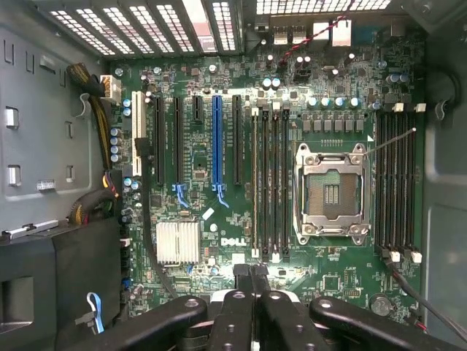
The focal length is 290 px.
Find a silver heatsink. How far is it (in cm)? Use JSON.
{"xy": [178, 242], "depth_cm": 29.8}
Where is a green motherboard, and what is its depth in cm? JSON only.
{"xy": [241, 213], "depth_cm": 30.1}
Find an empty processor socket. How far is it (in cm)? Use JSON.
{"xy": [330, 191], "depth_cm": 29.1}
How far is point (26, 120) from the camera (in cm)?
20.3
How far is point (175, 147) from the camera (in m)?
0.295
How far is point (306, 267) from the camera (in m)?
0.298
